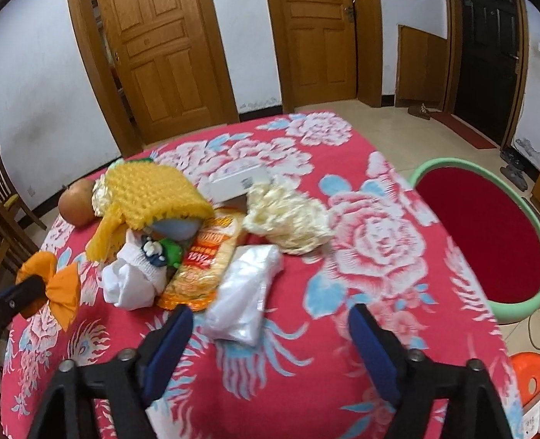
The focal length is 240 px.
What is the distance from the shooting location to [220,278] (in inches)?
6.32

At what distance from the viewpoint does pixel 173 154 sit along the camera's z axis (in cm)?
36.3

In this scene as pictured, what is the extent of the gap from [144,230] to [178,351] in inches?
4.14

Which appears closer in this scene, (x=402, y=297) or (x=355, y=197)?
(x=402, y=297)

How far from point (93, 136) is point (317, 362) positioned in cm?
205.8

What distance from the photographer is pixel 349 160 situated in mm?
277

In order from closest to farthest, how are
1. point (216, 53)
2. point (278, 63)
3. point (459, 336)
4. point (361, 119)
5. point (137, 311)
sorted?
point (459, 336), point (137, 311), point (216, 53), point (278, 63), point (361, 119)

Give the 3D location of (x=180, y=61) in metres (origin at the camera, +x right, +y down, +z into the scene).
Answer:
(-0.697, -1.270, 1.476)

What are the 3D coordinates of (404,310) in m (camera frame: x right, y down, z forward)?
(0.095, 0.061, 0.137)

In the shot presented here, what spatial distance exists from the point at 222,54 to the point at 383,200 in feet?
5.502

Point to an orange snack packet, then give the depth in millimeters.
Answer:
(203, 269), 163 millimeters

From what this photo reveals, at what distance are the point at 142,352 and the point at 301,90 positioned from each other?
2.238 metres

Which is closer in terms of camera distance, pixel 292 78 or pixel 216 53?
pixel 216 53

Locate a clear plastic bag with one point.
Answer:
(245, 296)

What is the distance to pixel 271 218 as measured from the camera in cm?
16.8

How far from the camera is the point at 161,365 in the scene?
0.067 m

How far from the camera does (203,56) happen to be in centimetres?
146.9

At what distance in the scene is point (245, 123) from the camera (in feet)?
1.333

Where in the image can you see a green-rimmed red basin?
(480, 246)

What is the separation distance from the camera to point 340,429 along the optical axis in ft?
0.296
